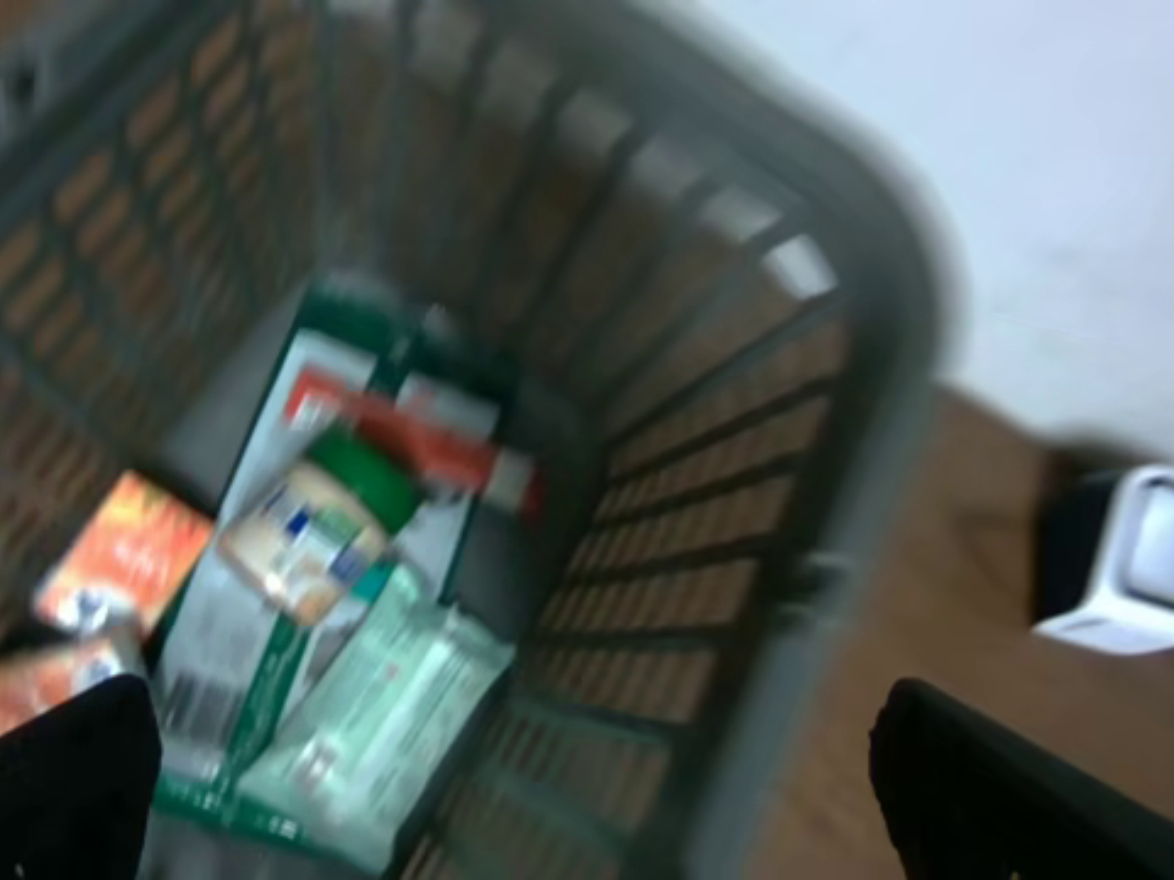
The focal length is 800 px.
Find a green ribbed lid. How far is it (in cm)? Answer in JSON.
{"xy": [353, 463], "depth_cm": 40.1}
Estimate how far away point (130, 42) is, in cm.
25.6
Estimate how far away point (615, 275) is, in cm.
39.9
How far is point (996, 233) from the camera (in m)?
0.495
